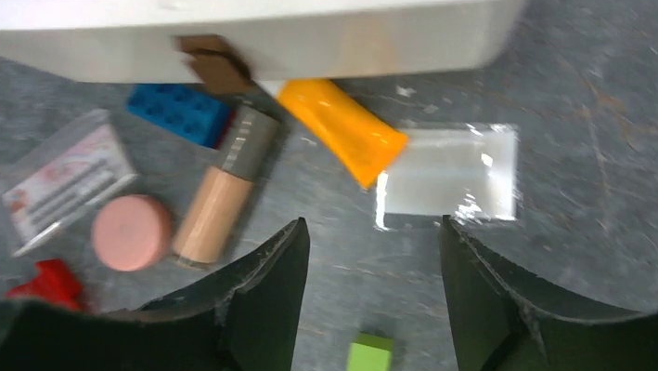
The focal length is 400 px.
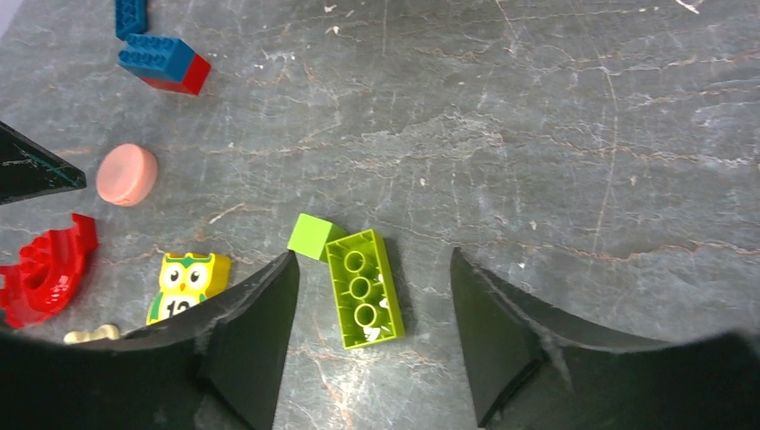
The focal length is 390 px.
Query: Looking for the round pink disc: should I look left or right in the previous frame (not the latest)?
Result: left
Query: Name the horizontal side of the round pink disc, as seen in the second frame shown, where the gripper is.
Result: right
